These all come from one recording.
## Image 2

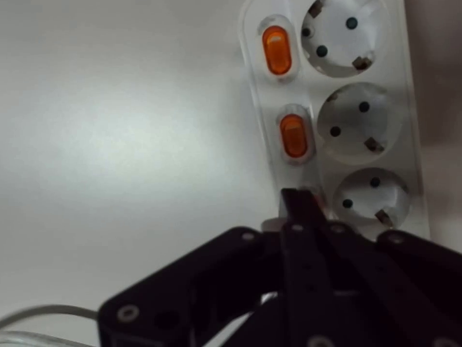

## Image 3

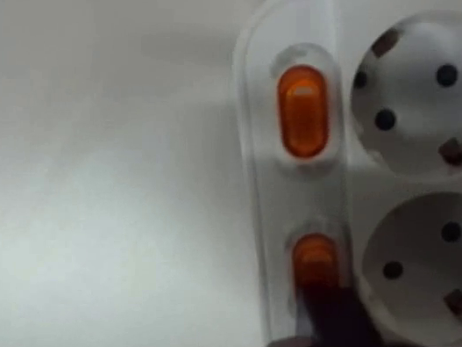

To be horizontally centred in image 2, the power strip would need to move left.
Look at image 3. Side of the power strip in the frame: right.
